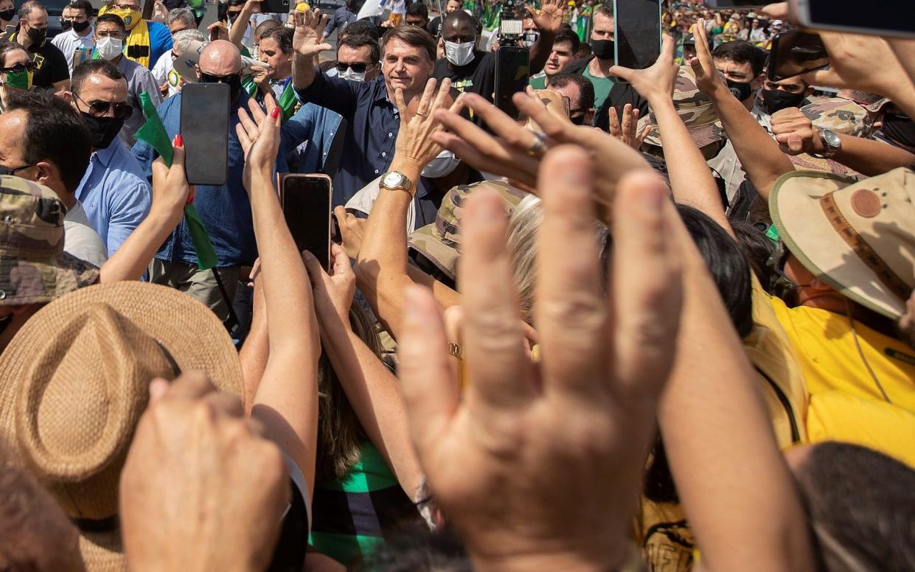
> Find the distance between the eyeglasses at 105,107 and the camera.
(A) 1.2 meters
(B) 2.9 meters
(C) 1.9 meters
B
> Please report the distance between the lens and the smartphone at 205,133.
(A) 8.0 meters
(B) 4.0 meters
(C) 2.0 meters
C
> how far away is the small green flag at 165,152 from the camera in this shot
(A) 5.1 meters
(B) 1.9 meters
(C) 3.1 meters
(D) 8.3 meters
B
